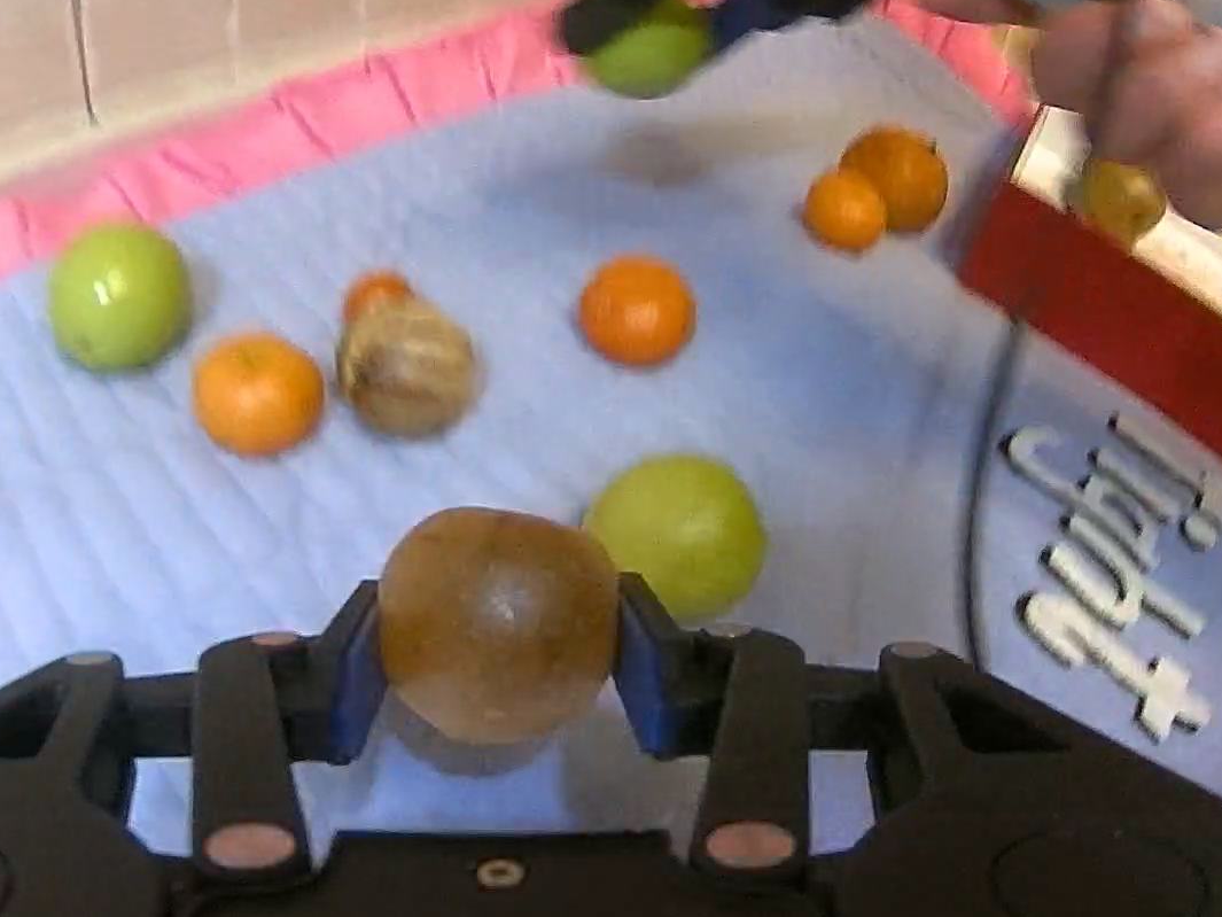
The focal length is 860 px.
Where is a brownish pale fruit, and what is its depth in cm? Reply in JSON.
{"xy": [407, 365], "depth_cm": 25.2}
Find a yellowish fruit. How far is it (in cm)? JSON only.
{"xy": [1122, 199], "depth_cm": 39.5}
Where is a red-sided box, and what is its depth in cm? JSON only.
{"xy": [1185, 371], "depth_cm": 30.3}
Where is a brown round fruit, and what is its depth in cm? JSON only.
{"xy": [497, 612], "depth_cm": 12.4}
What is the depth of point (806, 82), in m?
0.512
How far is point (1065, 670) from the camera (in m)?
0.224
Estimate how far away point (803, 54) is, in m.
0.526
